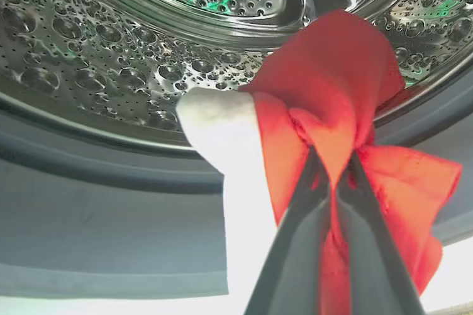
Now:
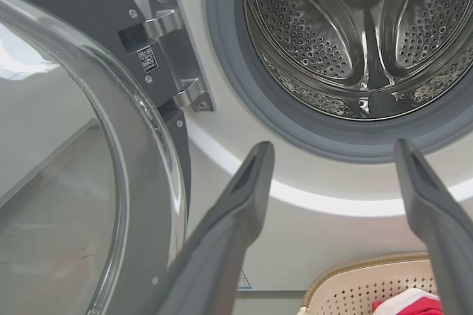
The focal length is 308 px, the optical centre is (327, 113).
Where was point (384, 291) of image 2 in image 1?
out of view
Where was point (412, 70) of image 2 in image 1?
out of view
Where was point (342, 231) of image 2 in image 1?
out of view
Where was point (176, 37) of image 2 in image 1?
out of view
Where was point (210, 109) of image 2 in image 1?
out of view
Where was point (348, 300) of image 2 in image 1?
out of view
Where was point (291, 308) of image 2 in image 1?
out of view
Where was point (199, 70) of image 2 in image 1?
out of view
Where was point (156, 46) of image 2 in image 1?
out of view
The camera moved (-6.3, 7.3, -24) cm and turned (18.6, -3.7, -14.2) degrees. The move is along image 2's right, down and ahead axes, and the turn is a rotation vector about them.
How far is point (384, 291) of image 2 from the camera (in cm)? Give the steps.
Same point in image 1: out of view, so can't triangulate
Depth: about 45.9 cm
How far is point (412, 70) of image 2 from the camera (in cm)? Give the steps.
Same point in image 1: out of view, so can't triangulate
Depth: about 66.1 cm
